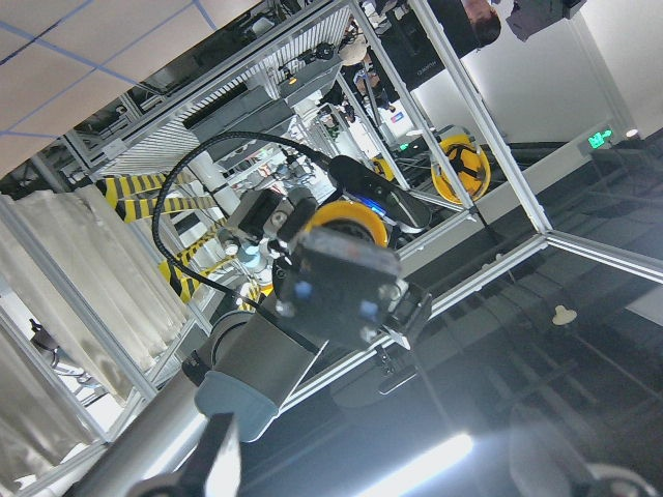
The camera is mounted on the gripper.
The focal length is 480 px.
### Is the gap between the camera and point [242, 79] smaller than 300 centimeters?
Yes.

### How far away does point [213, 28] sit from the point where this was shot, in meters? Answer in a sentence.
The camera is separated from point [213, 28] by 1.160 meters.

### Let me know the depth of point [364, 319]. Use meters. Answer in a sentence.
Point [364, 319] lies at roughly 0.270 meters from the camera.

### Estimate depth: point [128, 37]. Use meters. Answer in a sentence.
The z-distance from the camera to point [128, 37] is 0.929 meters.

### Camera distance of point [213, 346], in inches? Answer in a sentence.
The distance from the camera to point [213, 346] is 21.7 inches.

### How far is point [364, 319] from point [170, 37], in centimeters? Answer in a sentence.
In the real scene, point [364, 319] and point [170, 37] are separated by 100.0 centimeters, point to point.

